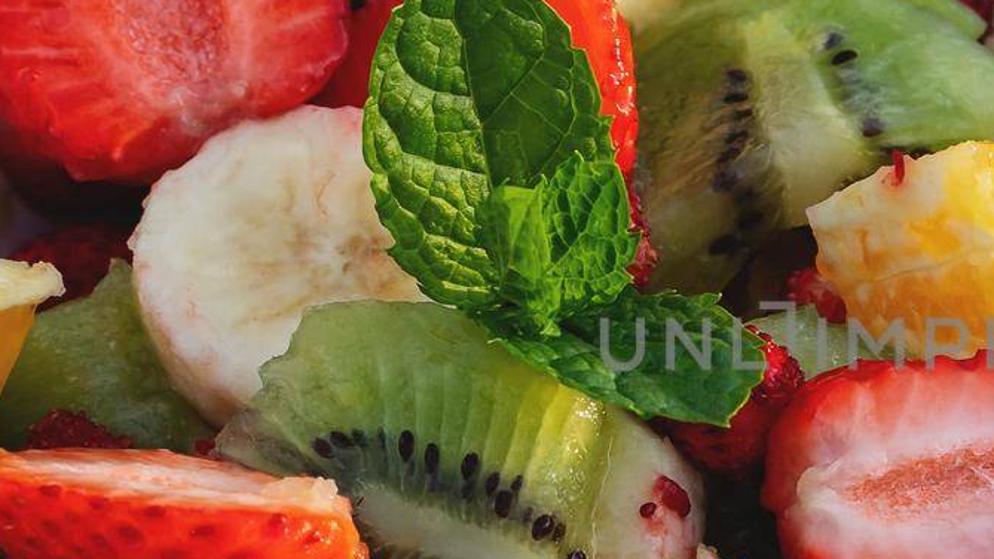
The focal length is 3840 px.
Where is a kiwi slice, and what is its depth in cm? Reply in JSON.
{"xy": [467, 479], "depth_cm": 32.7}
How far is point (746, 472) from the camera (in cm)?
33.7
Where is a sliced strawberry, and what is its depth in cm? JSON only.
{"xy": [967, 479], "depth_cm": 32.8}
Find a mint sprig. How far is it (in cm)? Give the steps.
Location: (531, 198)
Opposite edges: (401, 3), (678, 418)
Span in pixels = sqrt((678 - 401)^2 + (418 - 3)^2) = 499 px
Real span: about 4.3 cm
Distance = focal length * real span / span in pixels = 3840 * 4.3 / 499 = 33.1 cm
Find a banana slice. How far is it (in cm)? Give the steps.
Location: (257, 249)
Opposite edges: (170, 379), (357, 110)
Span in pixels = sqrt((357 - 170)^2 + (379 - 110)^2) = 328 px
Real span: about 3.0 cm
Distance = focal length * real span / span in pixels = 3840 * 3.0 / 328 = 35.1 cm
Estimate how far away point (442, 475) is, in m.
0.328
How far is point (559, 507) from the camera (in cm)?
32.6
